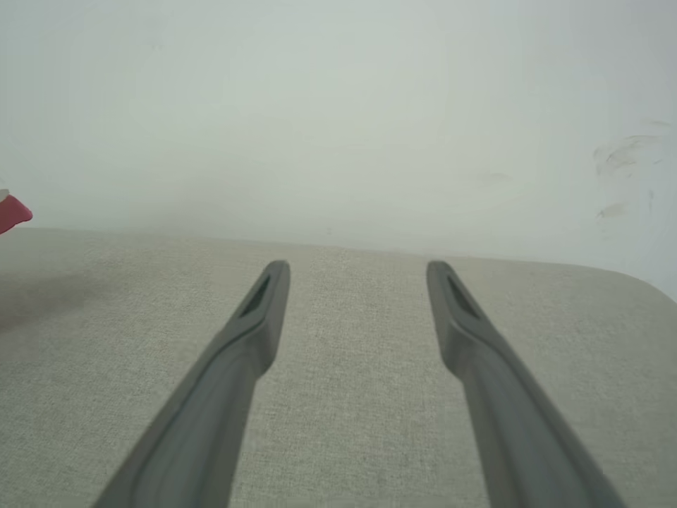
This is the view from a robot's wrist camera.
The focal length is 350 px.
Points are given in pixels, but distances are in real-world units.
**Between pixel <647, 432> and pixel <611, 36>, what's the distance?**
Approx. 49.0 cm.

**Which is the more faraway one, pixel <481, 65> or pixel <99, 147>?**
Pixel <99, 147>.

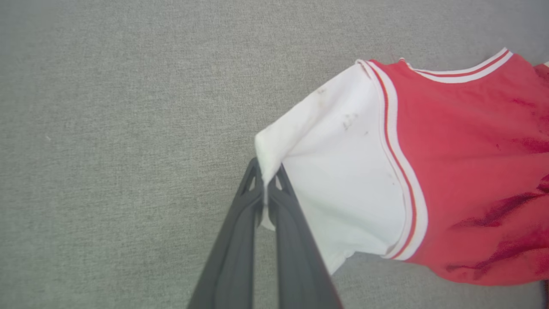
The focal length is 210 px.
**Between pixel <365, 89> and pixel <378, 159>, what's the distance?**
Approx. 6.4 cm.

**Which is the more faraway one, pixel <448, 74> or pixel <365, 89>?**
Pixel <448, 74>.

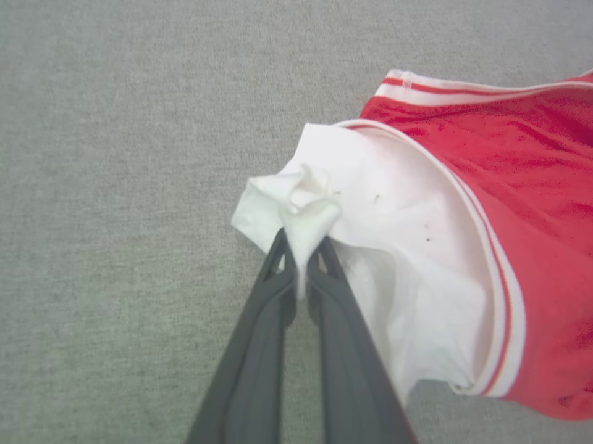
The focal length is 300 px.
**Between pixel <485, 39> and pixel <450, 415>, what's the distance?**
Approx. 26.7 cm.

